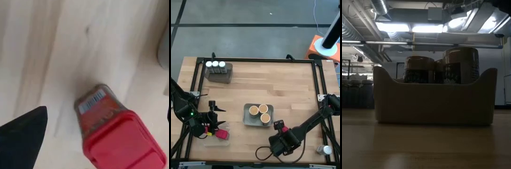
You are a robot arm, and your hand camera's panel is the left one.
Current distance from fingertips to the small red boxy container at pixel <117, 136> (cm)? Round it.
About 2cm from the small red boxy container at pixel <117, 136>.
